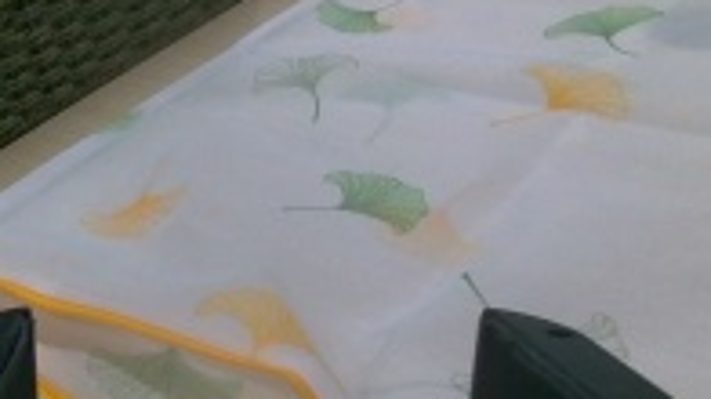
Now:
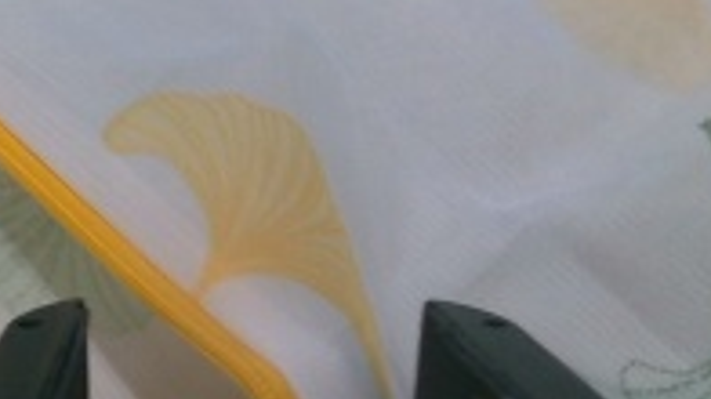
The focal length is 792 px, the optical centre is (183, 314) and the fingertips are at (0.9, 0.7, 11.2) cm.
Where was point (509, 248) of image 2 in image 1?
[389, 348]
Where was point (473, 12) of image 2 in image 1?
[345, 256]
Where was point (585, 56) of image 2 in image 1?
[405, 264]
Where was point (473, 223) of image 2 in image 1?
[366, 335]
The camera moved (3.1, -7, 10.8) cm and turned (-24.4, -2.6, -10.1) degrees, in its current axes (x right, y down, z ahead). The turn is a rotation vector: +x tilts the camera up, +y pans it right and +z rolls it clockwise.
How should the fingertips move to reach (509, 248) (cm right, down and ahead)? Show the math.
In image 1: (389, 348)
Lens distortion: small
Without the rotation = (389, 348) rotated by (24.4, 2.6, 10.1) degrees = (465, 39)
Disparity in y = 39 − 248 = -209 px
Pixels from centre = 39 − 314 = -275 px
Depth = (focal length × move down − pixels from centre × move ahead) / disparity = (792 × (-7) − (-275) × 10.8) / (-209) = (-5544 − (-2970)) / (-209) = -2574 / (-209) = 12.3 cm
Right of the camera = (x − centre x) × depth / focal length = (509 − 183) × 12.3 / 792 = 5.1 cm
Down from the camera = (y − centre y) × depth / focal length = (248 − 314) × 12.3 / 792 = -1.0 cm
From the fingertips = (right, down, depth) − fingertips = (5.1, -1.0, 12.3) − (0.9, 0.7, 11.2) = (4.2, -1.7, 1.1) cm
Between the fingers? no
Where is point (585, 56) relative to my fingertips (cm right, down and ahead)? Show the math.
In image 1: (405, 264)
Lens distortion: small
Without the rotation = (405, 264) rotated by (24.4, 2.6, 10.1) degrees = (512, -57)
Disparity in y = -57 − 56 = -113 px
Pixels from centre = -57 − 314 = -371 px
Depth = (focal length × move down − pixels from centre × move ahead) / disparity = (792 × (-7) − (-371) × 10.8) / (-113) = (-5544 − (-4006.8)) / (-113) = -1537.2 / (-113) = 13.6 cm
Right of the camera = (x − centre x) × depth / focal length = (585 − 183) × 13.6 / 792 = 6.9 cm
Down from the camera = (y − centre y) × depth / focal length = (56 − 314) × 13.6 / 792 = -4.4 cm
From the fingertips = (right, down, depth) − fingertips = (6.9, -4.4, 13.6) − (0.9, 0.7, 11.2) = (6.0, -5.1, 2.4) cm
Between the fingers? no
